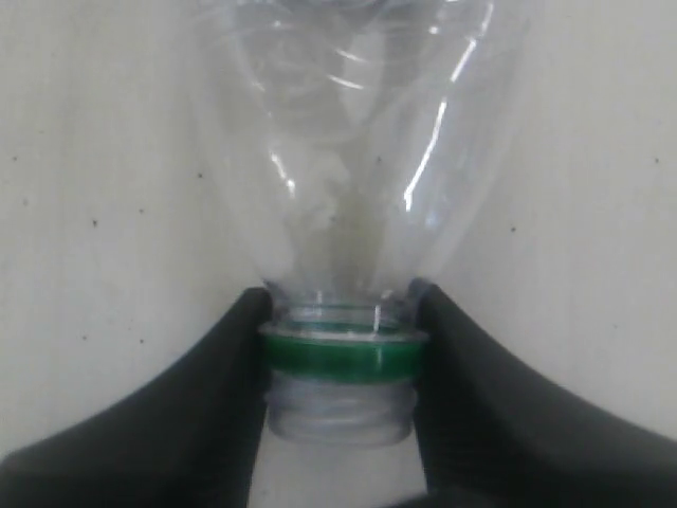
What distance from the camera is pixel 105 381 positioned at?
13.3cm

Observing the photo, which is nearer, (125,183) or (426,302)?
(426,302)

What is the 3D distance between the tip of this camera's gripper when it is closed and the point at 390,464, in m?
0.03

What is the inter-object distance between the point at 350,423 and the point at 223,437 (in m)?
0.03

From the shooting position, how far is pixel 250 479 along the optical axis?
0.10 m

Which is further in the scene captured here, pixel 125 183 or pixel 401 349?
pixel 125 183

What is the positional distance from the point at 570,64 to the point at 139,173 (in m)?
0.12

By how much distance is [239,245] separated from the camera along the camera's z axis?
0.14 m

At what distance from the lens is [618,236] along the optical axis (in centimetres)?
13.0

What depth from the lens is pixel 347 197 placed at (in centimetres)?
13.1

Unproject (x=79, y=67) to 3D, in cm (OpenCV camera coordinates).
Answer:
(-6.9, -4.4, 14.1)

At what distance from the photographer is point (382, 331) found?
0.348 feet

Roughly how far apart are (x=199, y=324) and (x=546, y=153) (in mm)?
99

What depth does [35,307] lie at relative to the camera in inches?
5.33

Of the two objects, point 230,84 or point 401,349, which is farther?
point 230,84

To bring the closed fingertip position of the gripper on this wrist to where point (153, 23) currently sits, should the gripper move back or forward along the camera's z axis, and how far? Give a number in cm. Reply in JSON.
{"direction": "forward", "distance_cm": 2.1}

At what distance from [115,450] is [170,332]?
0.242 feet

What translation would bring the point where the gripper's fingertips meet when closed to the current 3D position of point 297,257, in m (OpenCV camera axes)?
(-0.011, -0.025, 0.012)

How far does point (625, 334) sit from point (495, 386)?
71 millimetres

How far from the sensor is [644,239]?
130mm

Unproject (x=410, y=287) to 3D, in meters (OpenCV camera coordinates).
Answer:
(0.018, 0.014, 0.128)

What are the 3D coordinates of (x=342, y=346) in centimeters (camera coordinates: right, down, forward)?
(0.1, 2.2, 10.0)

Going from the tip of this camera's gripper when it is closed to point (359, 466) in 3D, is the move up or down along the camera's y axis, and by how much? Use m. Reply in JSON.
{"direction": "down", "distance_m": 0.026}

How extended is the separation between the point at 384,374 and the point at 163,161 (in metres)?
0.08

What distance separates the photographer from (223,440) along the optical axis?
86mm
